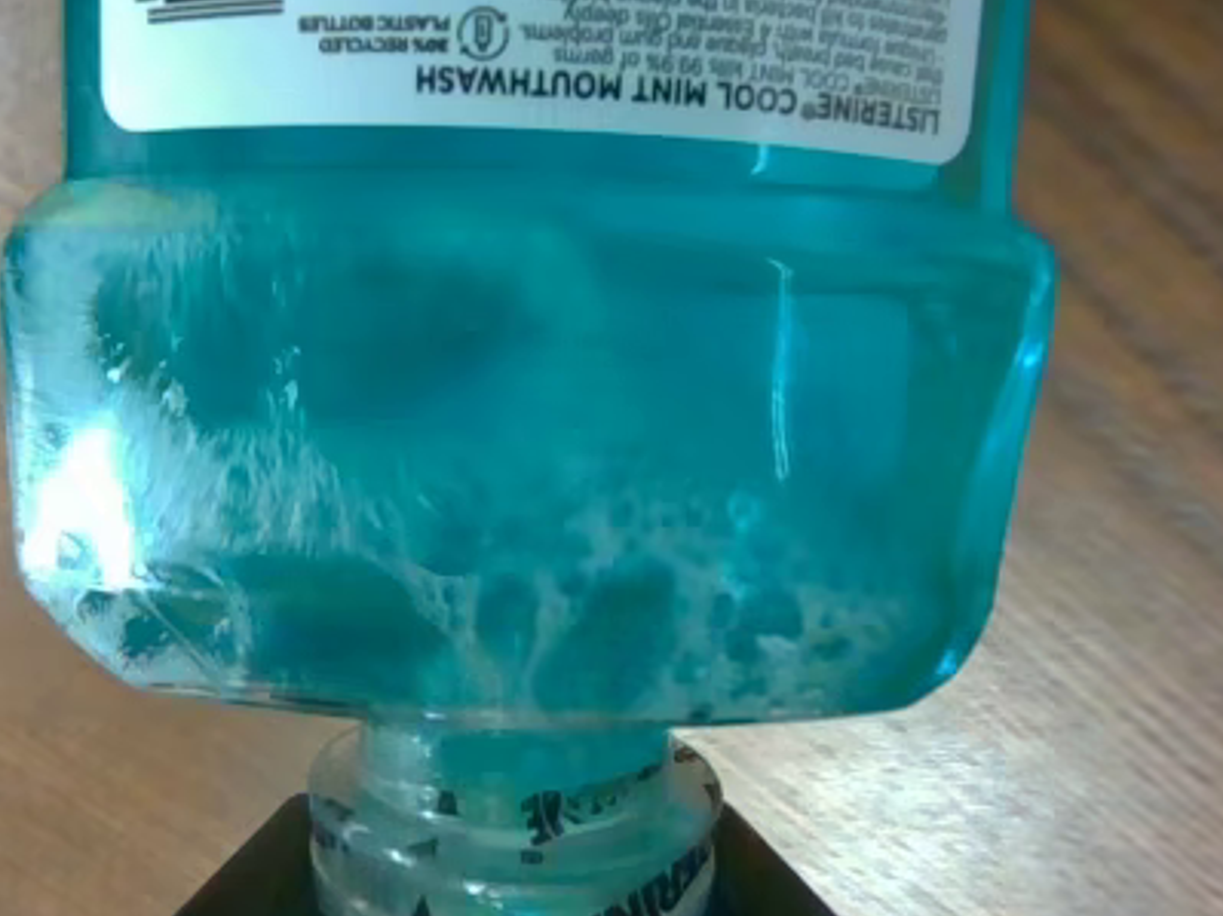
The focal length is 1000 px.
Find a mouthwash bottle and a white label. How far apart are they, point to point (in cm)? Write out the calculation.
Mouthwash bottle: at (531, 271), depth: about 5.8 cm
White label: at (743, 41), depth: about 6.0 cm
Difference in the image plane: about 1.9 cm
Depth difference = 6.0 - 5.8 = 0.2 cm
Distance = sqrt(difference in the image plane^2 + depth difference^2) = sqrt(1.9^2 + 0.2^2) = 1.9 cm
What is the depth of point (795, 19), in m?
0.06
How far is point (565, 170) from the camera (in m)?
0.06
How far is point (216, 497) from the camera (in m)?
0.06
